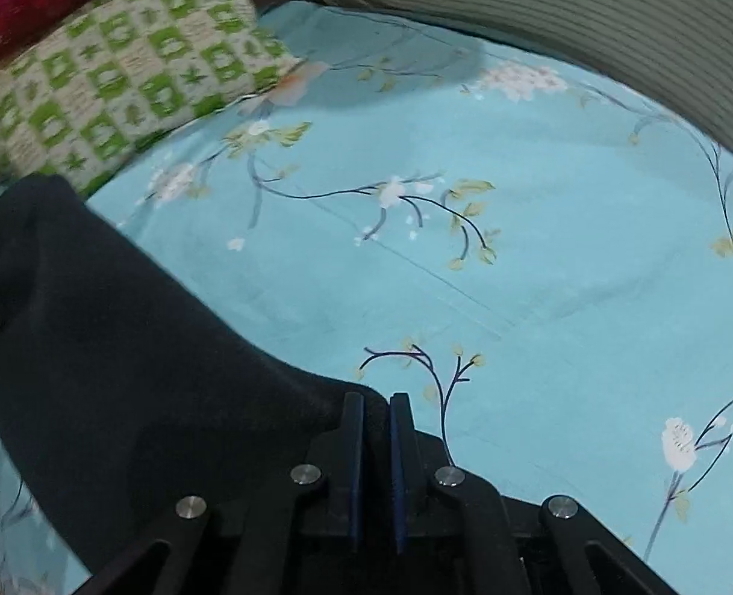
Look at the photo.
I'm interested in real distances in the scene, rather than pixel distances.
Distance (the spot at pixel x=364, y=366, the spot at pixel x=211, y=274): 4.2 in.
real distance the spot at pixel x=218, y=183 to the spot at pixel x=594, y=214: 10.0 in.
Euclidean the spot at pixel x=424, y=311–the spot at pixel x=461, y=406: 2.0 in.
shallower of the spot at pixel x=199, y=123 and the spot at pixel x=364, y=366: The spot at pixel x=364, y=366.
